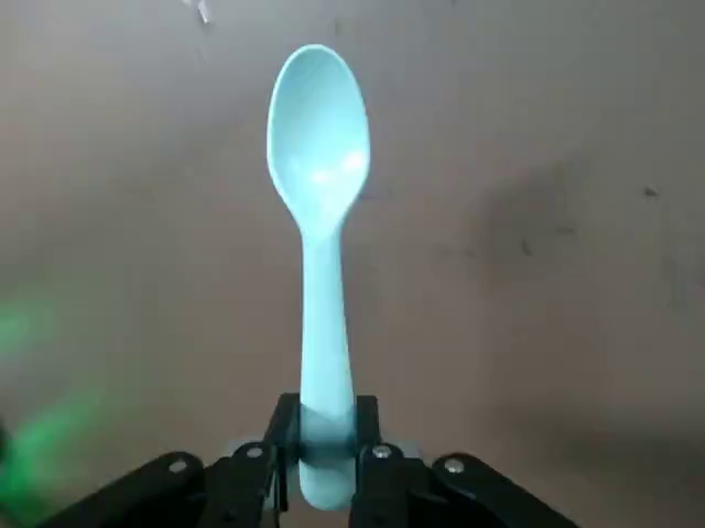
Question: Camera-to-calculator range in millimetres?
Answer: I can't find the calculator in this picture.

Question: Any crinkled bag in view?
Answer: no

